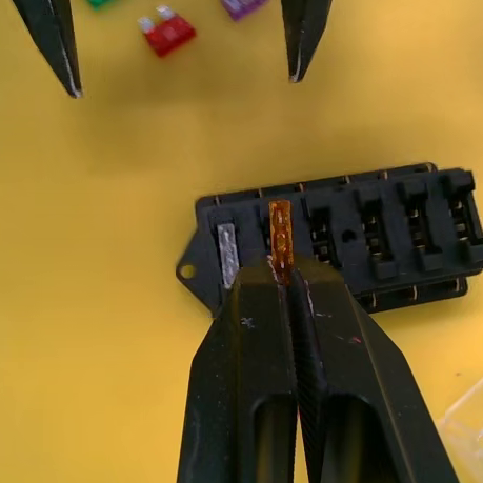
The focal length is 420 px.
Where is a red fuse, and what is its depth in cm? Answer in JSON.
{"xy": [164, 36], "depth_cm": 15.9}
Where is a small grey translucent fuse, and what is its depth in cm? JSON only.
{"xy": [225, 230], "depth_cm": 12.5}
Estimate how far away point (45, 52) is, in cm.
11.4
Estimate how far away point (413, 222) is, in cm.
13.0
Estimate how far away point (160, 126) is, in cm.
15.5
